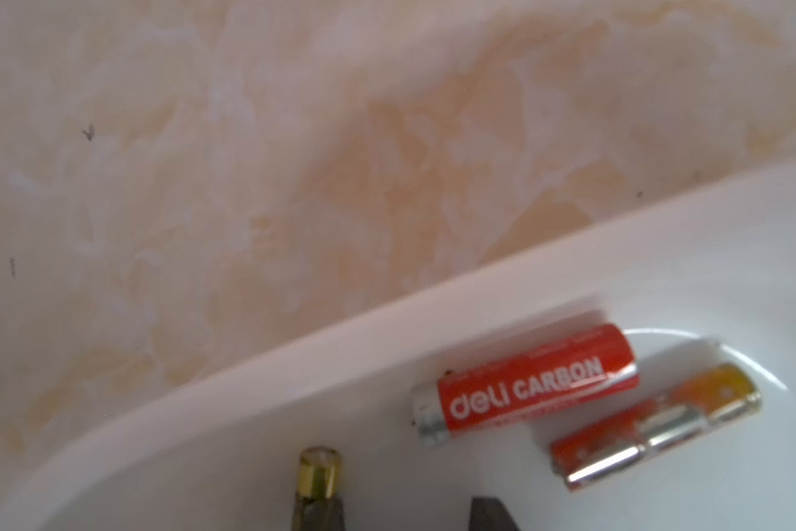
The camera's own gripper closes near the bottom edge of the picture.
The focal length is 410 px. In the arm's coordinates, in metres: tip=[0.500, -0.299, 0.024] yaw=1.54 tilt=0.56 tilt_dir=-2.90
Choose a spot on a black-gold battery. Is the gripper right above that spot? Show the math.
Black-gold battery: at (318, 474)
Spot straight below the gripper: (410, 500)
Offset right in the picture ≈ -0.023 m
Offset up in the picture ≈ 0.006 m
Picture right, in the arm's axes = (cos(yaw), sin(yaw)) = (cos(1.54), sin(1.54)) = (0.031, 1.000)
Picture up, in the arm's axes = (-sin(yaw), cos(yaw)) = (-1.000, 0.031)
Move = offset right · picture right + offset up · picture up = -0.023 · (0.031, 1.000) + 0.006 · (-1.000, 0.031) = (-0.007, -0.023) m
Target = tip + move = (0.500, -0.299) + (-0.007, -0.023) = (0.493, -0.322) m
Length of the move = √((-0.007)² + (-0.023)²) = 0.024 m
Lined up (within 0.02 m)? 0.024 ≥ 0.02, so no
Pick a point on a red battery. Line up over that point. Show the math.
Red battery: at (581, 368)
Spot straight below the gripper: (410, 500)
Offset right in the picture ≈ 0.040 m
Offset up in the picture ≈ 0.033 m
Picture right, in the arm's axes = (cos(yaw), sin(yaw)) = (cos(1.54), sin(1.54)) = (0.031, 1.000)
Picture up, in the arm's axes = (-sin(yaw), cos(yaw)) = (-1.000, 0.031)
Move = offset right · picture right + offset up · picture up = 0.040 · (0.031, 1.000) + 0.033 · (-1.000, 0.031) = (-0.032, 0.041) m
Target = tip + move = (0.500, -0.299) + (-0.032, 0.041) = (0.468, -0.258) m
Length of the move = √((-0.032)² + 0.041²) = 0.052 m
Already lined up (within 0.02 m)? 0.052 ≥ 0.02, so no
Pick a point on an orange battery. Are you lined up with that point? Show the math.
Orange battery: at (719, 396)
Spot straight below the gripper: (410, 500)
Offset right in the picture ≈ 0.070 m
Offset up in the picture ≈ 0.027 m
Picture right, in the arm's axes = (cos(yaw), sin(yaw)) = (cos(1.54), sin(1.54)) = (0.031, 1.000)
Picture up, in the arm's axes = (-sin(yaw), cos(yaw)) = (-1.000, 0.031)
Move = offset right · picture right + offset up · picture up = 0.070 · (0.031, 1.000) + 0.027 · (-1.000, 0.031) = (-0.025, 0.071) m
Target = tip + move = (0.500, -0.299) + (-0.025, 0.071) = (0.475, -0.228) m
Length of the move = √((-0.025)² + 0.071²) = 0.075 m
Lined up (within 0.02 m)? 0.075 ≥ 0.02, so no
